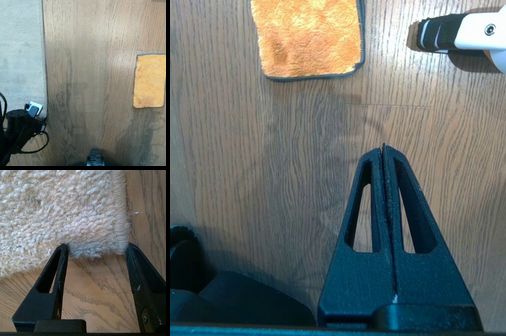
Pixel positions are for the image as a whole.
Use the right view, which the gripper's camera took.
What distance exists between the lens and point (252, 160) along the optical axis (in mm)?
472

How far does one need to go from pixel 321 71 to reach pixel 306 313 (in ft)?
1.397

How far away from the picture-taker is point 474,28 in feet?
0.902

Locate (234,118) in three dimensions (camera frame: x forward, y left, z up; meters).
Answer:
(0.451, 0.154, 0.073)

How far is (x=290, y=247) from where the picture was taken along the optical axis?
20.67 inches

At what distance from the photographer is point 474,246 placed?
1.639ft

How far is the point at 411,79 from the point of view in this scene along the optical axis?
1.339ft

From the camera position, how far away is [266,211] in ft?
1.649

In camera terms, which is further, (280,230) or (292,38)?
(280,230)

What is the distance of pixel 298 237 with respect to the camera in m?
0.516

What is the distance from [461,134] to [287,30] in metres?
0.284

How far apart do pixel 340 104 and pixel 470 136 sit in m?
0.198

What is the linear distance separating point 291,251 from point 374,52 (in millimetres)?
354

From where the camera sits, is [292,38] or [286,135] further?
[286,135]

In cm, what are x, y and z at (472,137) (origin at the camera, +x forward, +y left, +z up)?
(43.0, -19.8, 4.5)

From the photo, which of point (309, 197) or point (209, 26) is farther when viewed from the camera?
point (309, 197)

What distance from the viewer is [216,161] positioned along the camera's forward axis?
18.85 inches
